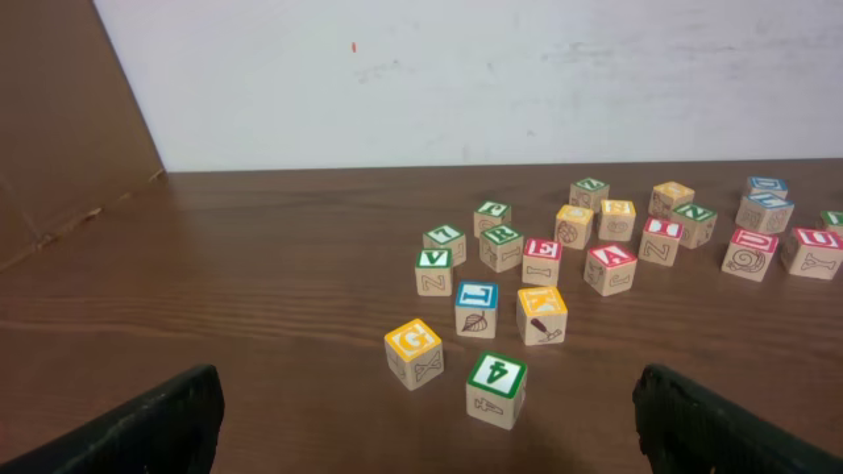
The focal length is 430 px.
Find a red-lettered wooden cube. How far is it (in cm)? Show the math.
Position in the image: (543, 250)
Opposite edges: (523, 260), (559, 265)
Size in pixels = √((559 − 523)² + (265 − 260)²) = 36 px
Physical size ≈ 2.9 cm
Distance = focal length × physical size / size in pixels = 430 × 2.9 / 36 = 34.6 cm
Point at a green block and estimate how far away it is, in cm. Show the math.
Position in the image: (498, 370)
Opposite edges: (475, 366), (521, 382)
Size in pixels = √((521 − 475)² + (382 − 366)²) = 49 px
Physical size ≈ 2.9 cm
Distance = focal length × physical size / size in pixels = 430 × 2.9 / 49 = 25.4 cm
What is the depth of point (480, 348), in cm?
31.9
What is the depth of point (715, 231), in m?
0.425
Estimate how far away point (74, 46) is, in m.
0.542
